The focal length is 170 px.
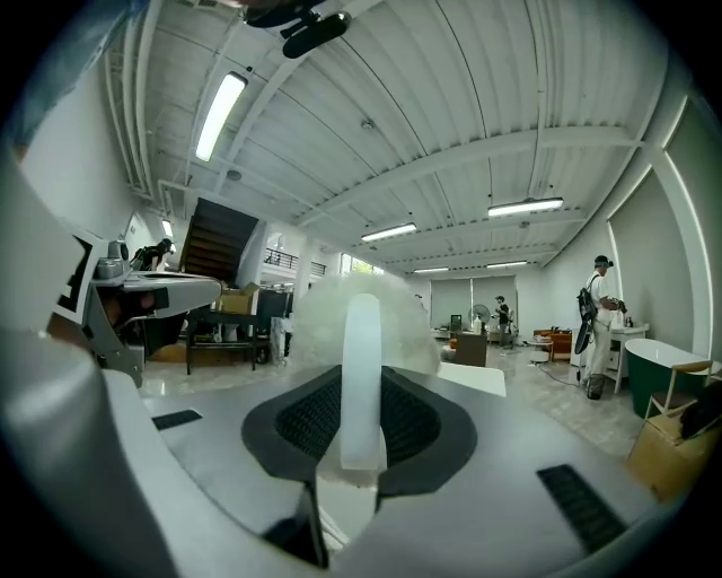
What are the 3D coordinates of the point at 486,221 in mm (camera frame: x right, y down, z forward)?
(2499, -1234, 2874)

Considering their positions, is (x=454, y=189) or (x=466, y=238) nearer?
(x=454, y=189)

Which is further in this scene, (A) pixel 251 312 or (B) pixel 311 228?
(B) pixel 311 228

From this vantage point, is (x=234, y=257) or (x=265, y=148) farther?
(x=234, y=257)

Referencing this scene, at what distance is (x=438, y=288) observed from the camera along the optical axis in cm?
534.6

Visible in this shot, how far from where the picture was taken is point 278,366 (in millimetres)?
2555

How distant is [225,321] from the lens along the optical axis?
1.949 m

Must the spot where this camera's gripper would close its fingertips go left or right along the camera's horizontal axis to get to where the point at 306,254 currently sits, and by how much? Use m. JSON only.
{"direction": "left", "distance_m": 1.225}

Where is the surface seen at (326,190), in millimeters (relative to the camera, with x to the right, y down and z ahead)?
(-576, -1530, 2579)

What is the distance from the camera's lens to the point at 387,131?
1482 mm

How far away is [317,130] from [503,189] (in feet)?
8.832

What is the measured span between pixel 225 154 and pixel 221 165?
0.233 metres

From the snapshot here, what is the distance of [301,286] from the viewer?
3.506 m

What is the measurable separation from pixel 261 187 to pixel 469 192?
341.2 centimetres

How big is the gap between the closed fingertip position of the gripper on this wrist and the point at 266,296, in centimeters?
364.5

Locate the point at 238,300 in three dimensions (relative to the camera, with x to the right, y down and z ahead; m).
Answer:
(-2.051, 0.289, 2.490)

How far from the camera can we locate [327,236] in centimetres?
422.3

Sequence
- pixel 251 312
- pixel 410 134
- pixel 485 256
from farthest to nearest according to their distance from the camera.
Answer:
pixel 485 256 > pixel 251 312 > pixel 410 134

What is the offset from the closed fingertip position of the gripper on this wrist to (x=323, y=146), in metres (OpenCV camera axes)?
(-0.458, -1.710, 1.610)

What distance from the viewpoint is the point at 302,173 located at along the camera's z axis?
2181 mm

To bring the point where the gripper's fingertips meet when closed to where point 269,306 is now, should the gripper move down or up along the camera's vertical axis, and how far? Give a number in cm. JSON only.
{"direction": "down", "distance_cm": 40.9}

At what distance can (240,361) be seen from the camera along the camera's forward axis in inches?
95.98

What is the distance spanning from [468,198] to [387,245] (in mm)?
2306

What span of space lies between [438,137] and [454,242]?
3.010 m

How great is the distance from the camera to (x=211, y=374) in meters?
1.718

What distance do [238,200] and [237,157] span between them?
921mm

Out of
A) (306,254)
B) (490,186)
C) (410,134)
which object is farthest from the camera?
(306,254)
